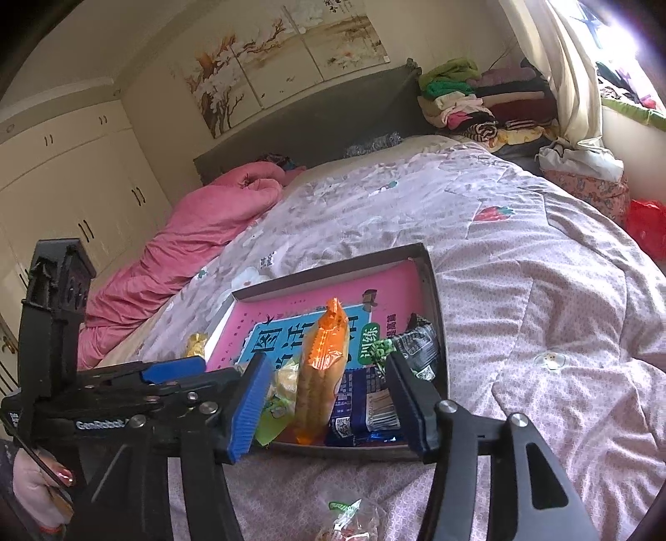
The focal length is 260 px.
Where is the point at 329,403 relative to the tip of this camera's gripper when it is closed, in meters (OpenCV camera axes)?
(-0.001, 0.032, 0.016)

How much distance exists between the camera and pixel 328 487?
0.145 m

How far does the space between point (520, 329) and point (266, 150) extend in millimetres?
2202

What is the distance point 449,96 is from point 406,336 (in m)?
1.681

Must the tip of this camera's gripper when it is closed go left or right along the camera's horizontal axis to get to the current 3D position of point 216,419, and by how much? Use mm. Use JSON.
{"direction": "left", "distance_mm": 39}

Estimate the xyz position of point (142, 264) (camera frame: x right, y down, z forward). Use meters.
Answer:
(-0.615, -0.088, 0.673)

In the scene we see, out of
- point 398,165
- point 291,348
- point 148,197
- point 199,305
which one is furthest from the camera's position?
point 148,197

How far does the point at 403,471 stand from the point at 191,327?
1.339 ft

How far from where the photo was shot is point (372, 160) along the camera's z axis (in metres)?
1.225

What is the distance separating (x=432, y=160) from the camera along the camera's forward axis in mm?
707

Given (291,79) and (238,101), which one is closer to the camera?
(291,79)

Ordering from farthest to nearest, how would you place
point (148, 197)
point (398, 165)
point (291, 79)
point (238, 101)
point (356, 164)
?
1. point (148, 197)
2. point (238, 101)
3. point (291, 79)
4. point (356, 164)
5. point (398, 165)

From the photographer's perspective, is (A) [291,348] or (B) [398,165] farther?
(B) [398,165]

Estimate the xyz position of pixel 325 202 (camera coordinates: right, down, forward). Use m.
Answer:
(-0.013, -0.259, 0.717)

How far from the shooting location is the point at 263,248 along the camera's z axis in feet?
1.916

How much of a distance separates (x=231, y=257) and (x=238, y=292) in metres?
0.320

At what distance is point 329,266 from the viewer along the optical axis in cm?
33.1

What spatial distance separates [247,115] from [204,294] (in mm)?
2144

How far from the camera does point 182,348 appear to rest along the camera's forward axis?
361 millimetres

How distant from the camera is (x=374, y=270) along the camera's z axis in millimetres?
312

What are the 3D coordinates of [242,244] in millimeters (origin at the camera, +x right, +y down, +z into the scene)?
(-257, -136, 715)

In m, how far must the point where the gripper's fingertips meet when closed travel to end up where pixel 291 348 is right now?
0.155

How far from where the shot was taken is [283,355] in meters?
0.271

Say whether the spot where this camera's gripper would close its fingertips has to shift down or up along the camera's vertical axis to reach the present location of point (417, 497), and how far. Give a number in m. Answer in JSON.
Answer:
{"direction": "down", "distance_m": 0.092}

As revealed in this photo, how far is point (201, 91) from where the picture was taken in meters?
1.696

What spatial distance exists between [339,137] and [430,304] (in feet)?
6.192

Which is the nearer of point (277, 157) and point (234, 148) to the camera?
point (277, 157)
